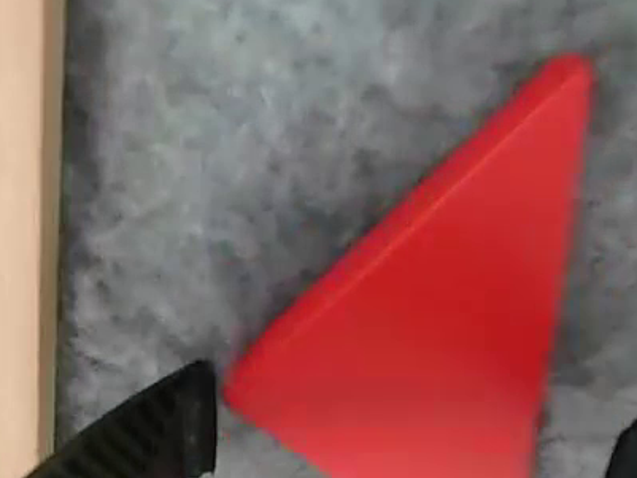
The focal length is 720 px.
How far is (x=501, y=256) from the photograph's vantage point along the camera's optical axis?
0.105m

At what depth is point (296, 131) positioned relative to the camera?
104 millimetres

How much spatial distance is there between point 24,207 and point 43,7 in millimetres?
27

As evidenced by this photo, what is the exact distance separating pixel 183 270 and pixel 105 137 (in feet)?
0.079

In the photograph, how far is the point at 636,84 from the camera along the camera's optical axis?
0.104m

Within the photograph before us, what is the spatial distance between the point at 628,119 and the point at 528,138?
0.060 feet

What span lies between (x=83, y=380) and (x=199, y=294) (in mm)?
27

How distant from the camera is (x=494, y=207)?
10.1 cm

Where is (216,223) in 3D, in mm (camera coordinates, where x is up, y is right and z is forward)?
(2, -15, 109)

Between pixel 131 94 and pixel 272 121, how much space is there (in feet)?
0.067

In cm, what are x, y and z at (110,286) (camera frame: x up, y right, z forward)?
(-0.8, -3.3, 11.3)

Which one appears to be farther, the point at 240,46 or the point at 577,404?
the point at 577,404

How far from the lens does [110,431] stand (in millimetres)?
99

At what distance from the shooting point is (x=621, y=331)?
0.121 metres

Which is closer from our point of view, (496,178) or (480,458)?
(496,178)

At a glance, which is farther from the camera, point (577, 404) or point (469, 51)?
point (577, 404)

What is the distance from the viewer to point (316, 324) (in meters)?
0.106

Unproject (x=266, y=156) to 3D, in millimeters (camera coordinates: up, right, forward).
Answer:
(12, -8, 105)

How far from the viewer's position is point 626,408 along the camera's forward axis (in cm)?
12.7

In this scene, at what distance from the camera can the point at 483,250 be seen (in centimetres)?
10.4
